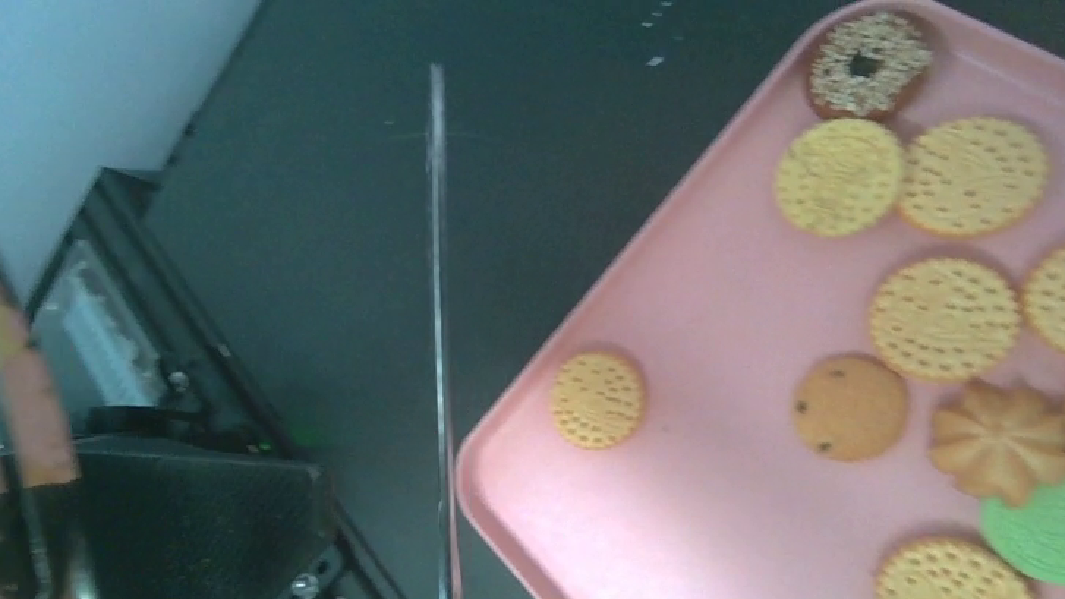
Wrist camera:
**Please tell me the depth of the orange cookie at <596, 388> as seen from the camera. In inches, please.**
12.2 in

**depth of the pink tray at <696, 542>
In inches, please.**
11.5 in

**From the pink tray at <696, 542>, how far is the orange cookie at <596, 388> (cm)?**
8.4 cm

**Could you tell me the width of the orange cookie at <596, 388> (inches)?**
1.8 in

